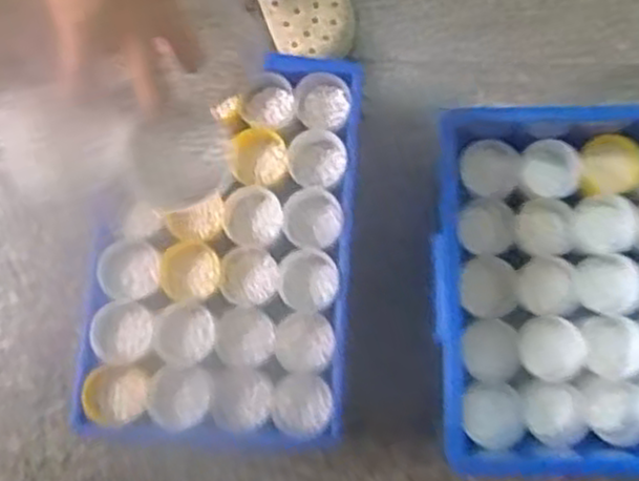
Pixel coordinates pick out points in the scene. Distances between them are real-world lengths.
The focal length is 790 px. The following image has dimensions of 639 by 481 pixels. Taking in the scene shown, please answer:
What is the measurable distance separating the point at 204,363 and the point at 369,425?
0.202 metres

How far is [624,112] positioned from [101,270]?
1.809 feet

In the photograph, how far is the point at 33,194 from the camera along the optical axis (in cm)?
94.7

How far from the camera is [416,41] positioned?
94.1 cm

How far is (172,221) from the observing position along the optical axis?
0.854 meters

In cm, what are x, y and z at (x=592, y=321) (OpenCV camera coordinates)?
(28.3, 8.4, 80.8)

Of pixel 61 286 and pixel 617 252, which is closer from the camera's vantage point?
pixel 617 252

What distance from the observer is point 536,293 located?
2.680 feet

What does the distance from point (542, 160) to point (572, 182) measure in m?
0.038

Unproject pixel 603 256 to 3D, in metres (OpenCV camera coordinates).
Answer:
(0.298, 0.017, 0.811)

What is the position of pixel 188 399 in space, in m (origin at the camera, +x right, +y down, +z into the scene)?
(-0.132, 0.161, 0.835)

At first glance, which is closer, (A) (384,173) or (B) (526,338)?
(B) (526,338)

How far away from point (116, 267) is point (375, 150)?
0.322 m

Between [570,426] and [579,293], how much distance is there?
134 millimetres

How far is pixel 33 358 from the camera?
0.937 m

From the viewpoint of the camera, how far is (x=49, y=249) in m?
0.941

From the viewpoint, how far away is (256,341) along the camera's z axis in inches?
33.01

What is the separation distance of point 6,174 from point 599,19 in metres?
0.730

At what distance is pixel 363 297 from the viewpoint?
0.934 metres

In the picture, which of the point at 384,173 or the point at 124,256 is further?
the point at 384,173

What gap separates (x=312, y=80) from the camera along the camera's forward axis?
0.844 meters
